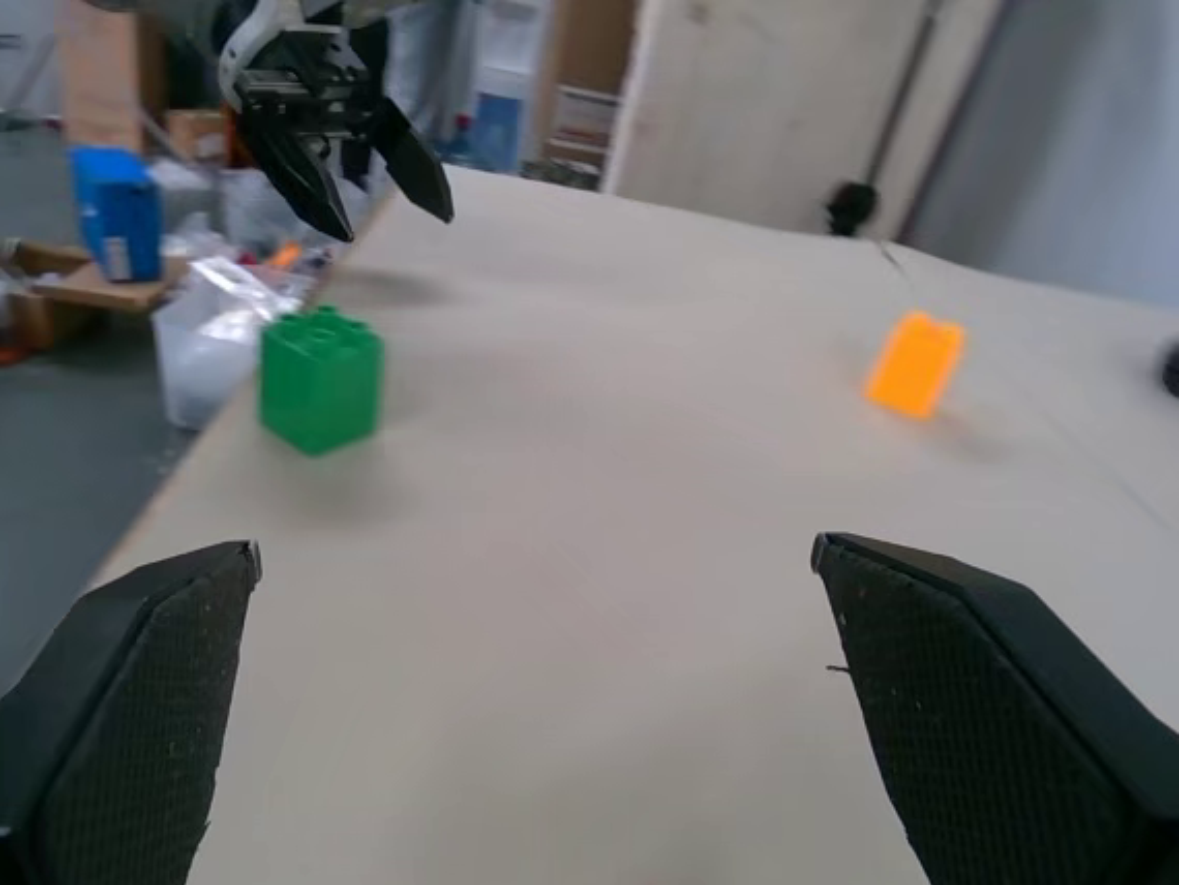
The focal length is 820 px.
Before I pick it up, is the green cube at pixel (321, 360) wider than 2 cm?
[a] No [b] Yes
b
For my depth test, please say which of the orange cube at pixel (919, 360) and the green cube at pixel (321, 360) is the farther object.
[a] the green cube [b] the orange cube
b
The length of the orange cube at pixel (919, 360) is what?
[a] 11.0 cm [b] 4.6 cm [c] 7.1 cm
b
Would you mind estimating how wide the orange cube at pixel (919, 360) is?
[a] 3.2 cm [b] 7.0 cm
a
